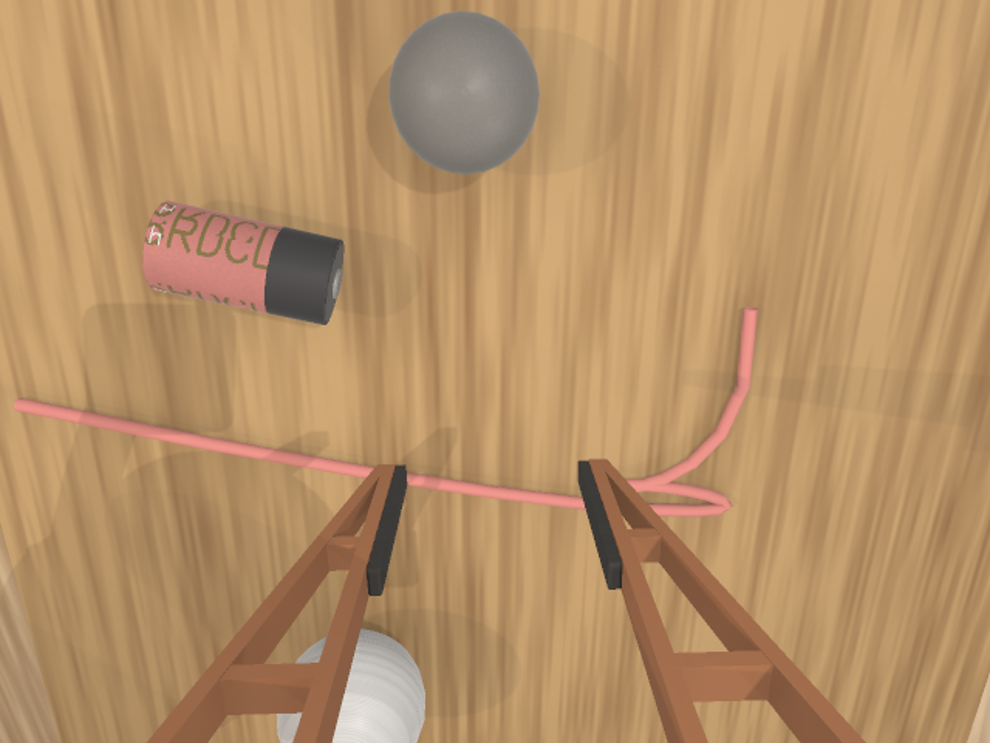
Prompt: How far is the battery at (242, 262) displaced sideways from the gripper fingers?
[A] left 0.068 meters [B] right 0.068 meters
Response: A

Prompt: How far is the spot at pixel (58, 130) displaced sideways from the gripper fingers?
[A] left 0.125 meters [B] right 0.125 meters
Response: A

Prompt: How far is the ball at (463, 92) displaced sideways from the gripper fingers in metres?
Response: left 0.006 meters

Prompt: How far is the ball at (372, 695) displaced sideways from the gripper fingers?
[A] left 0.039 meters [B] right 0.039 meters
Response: A

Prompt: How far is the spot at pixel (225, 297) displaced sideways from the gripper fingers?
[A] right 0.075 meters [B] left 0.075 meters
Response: B

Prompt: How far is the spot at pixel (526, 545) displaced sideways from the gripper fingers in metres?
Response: right 0.014 meters

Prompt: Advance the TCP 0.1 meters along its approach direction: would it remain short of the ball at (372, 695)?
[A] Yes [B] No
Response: B

